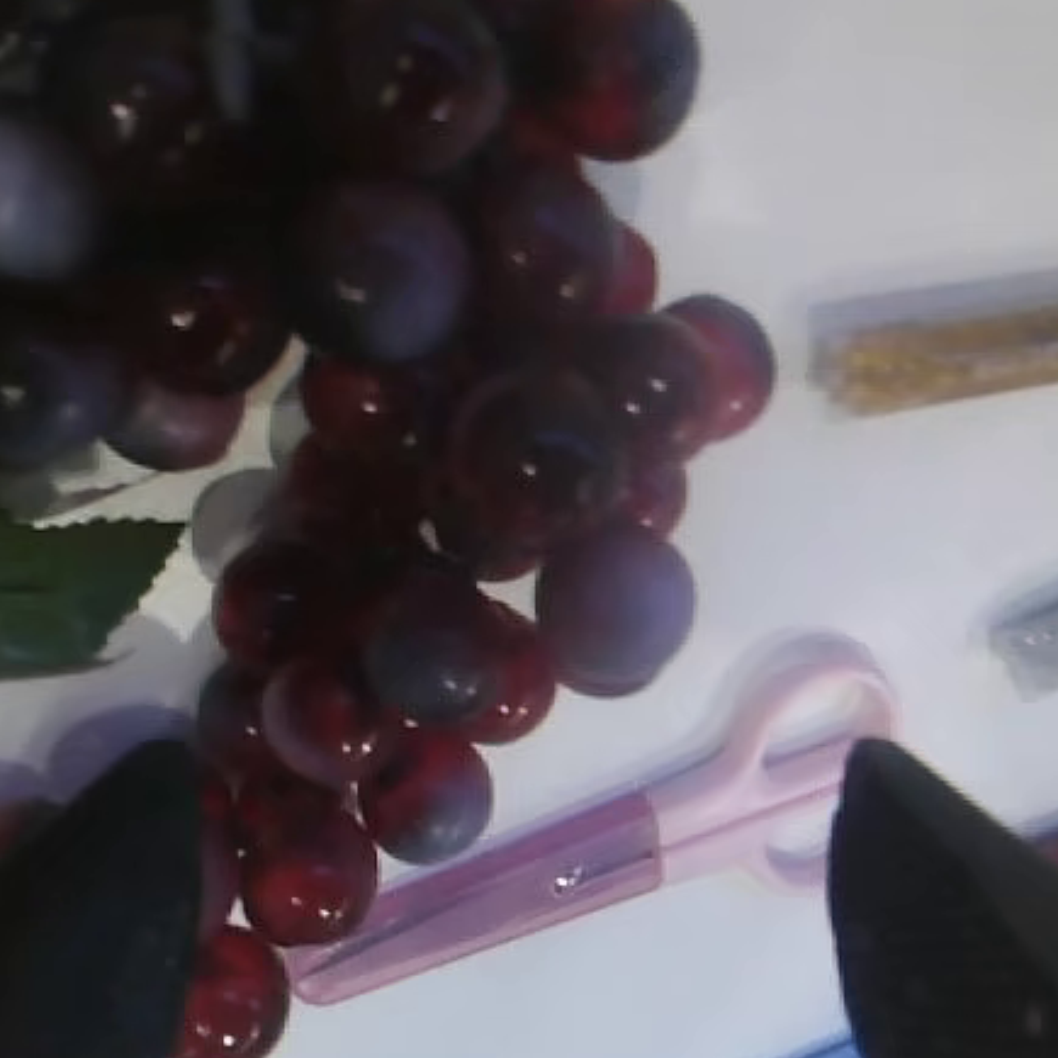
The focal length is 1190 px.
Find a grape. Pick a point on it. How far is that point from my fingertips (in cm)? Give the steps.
Where the fingertips would meet: pixel (520, 822), depth ≈ 12.0 cm
Grape: pixel (380, 249), depth ≈ 10.6 cm
Ahead = object depth − fingertip depth = 10.6 − 12.0 = -1.4 cm
Right of the fingertips ≈ -1.3 cm
Down from the fingertips ≈ -5.5 cm
Distance = √(ahead² + right² + down²) = √((-1.4)² + (-1.3)² + (-5.5)²) = 5.8 cm
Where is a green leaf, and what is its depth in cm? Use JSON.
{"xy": [18, 621], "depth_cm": 13.8}
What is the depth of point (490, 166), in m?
0.119
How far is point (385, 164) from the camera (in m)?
0.110
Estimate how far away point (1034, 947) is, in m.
0.082
